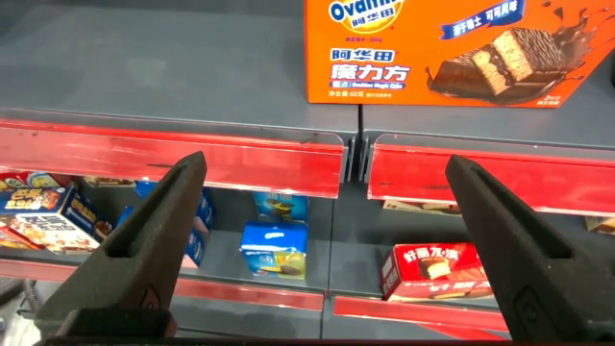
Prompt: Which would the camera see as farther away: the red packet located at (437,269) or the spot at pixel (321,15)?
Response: The red packet located at (437,269).

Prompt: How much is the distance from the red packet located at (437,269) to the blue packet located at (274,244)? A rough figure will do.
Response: 239 mm.

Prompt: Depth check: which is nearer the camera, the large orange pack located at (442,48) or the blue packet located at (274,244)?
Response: The large orange pack.

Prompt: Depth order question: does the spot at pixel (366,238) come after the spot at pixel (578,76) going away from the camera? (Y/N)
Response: Y.

